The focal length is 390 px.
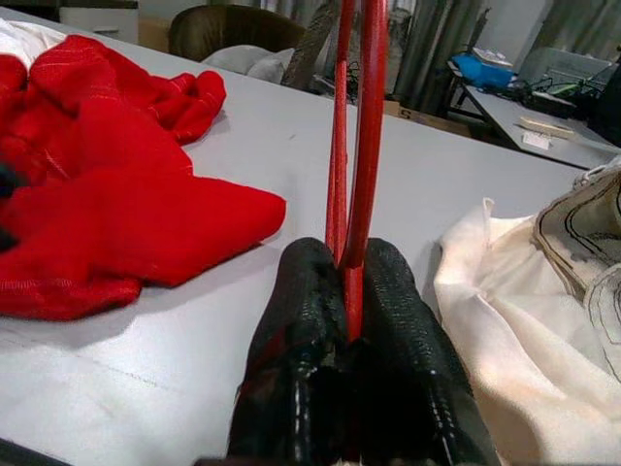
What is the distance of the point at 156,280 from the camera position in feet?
0.75

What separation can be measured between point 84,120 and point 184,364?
0.18 m

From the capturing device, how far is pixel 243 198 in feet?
0.87

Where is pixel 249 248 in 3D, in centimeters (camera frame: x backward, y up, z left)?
(-28.6, -1.3, 4.2)

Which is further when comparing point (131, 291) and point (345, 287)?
point (131, 291)

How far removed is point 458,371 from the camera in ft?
0.20

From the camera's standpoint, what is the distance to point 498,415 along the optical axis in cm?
15.1

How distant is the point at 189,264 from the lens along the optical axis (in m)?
0.24

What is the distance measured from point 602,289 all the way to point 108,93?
0.37 m

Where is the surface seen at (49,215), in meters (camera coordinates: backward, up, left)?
(-0.211, 0.009, 0.139)

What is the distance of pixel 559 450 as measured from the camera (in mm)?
131

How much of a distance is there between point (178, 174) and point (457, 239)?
0.699 feet

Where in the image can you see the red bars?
(369, 147)

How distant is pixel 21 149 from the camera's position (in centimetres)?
25.7

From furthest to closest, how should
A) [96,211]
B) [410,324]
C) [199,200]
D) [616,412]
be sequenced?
[199,200], [96,211], [616,412], [410,324]

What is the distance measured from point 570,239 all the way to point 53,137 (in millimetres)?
401

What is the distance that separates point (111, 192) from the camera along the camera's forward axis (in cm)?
22.6

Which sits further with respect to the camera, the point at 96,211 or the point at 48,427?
the point at 96,211
